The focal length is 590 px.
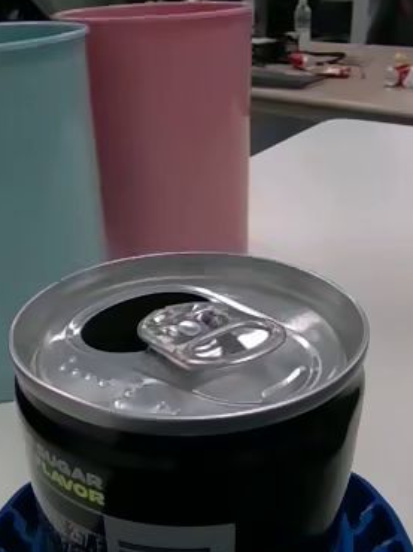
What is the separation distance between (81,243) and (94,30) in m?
0.158

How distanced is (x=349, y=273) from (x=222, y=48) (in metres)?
0.224

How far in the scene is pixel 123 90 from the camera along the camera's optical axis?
1.424 feet

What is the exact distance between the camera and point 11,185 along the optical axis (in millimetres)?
327

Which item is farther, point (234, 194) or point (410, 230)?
point (410, 230)

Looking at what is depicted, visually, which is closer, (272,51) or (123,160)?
(123,160)

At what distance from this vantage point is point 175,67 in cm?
42.7

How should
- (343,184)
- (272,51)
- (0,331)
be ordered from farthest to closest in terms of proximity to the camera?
(272,51), (343,184), (0,331)

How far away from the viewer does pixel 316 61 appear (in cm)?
216.1

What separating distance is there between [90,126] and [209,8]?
0.224m

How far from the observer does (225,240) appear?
1.714 feet

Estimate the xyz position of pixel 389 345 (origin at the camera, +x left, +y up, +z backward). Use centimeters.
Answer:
(-13.5, -5.1, -43.1)

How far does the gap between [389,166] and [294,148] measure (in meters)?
0.153

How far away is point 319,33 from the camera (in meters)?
7.161

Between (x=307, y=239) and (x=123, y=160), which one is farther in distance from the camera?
(x=307, y=239)

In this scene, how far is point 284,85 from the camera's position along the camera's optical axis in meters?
1.798

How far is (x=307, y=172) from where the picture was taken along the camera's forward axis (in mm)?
780

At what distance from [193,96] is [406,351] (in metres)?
0.245

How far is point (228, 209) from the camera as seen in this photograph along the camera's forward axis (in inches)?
20.07

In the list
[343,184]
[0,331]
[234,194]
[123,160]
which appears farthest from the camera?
[343,184]

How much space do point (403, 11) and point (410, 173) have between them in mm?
2613

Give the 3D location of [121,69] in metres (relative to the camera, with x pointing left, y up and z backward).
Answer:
(0.062, 0.150, -0.426)

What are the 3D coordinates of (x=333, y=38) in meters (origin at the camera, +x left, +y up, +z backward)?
(-1.523, 2.858, -7.078)
